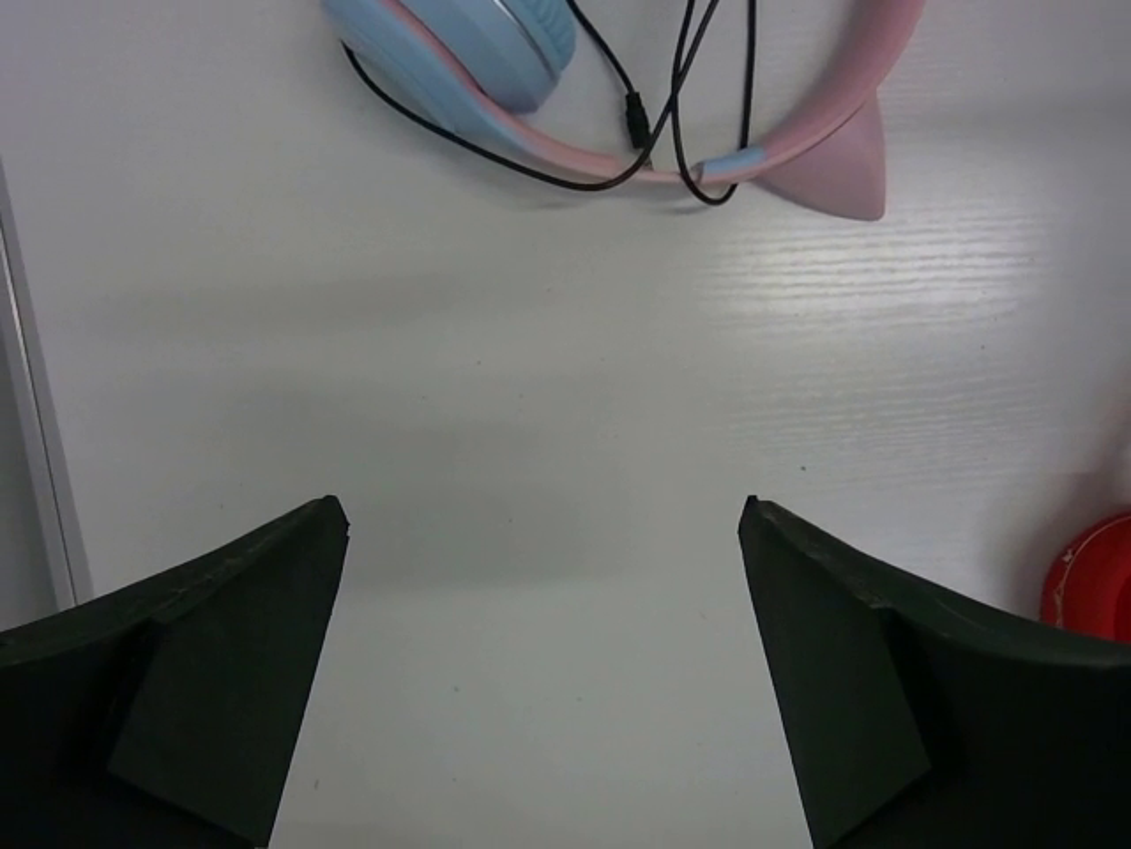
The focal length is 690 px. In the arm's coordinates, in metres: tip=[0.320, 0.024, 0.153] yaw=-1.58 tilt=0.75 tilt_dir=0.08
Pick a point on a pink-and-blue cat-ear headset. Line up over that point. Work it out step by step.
Pink-and-blue cat-ear headset: pixel (478, 62)
Spot straight below the gripper: (585, 426)
Gap right in the picture ≈ -0.028 m
Gap up in the picture ≈ 0.123 m
Picture right, in the arm's axes = (cos(yaw), sin(yaw)) = (cos(-1.58), sin(-1.58)) = (-0.009, -1.000)
Picture up, in the arm's axes = (-sin(yaw), cos(yaw)) = (1.000, -0.009)
Move = gap right × picture right + gap up × picture up = -0.028 × (-0.009, -1.000) + 0.123 × (1.000, -0.009) = (0.123, 0.027) m
Goal = tip + move = (0.320, 0.024) + (0.123, 0.027) = (0.443, 0.051) m
Distance to move = √(0.123² + 0.027²) = 0.126 m
Lined up to begin with (within 0.02 m)? 0.126 ≥ 0.02, so no
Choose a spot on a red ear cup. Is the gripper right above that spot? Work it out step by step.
Red ear cup: pixel (1085, 600)
Spot straight below the gripper: (585, 426)
Gap right in the picture ≈ 0.195 m
Gap up in the picture ≈ -0.064 m
Picture right, in the arm's axes = (cos(yaw), sin(yaw)) = (cos(-1.58), sin(-1.58)) = (-0.009, -1.000)
Picture up, in the arm's axes = (-sin(yaw), cos(yaw)) = (1.000, -0.009)
Move = gap right × picture right + gap up × picture up = 0.195 × (-0.009, -1.000) + (-0.064) × (1.000, -0.009) = (-0.066, -0.194) m
Goal = tip + move = (0.320, 0.024) + (-0.066, -0.194) = (0.254, -0.170) m
Distance to move = √((-0.066)² + (-0.194)²) = 0.205 m
Lined up (within 0.02 m)? 0.205 ≥ 0.02, so no
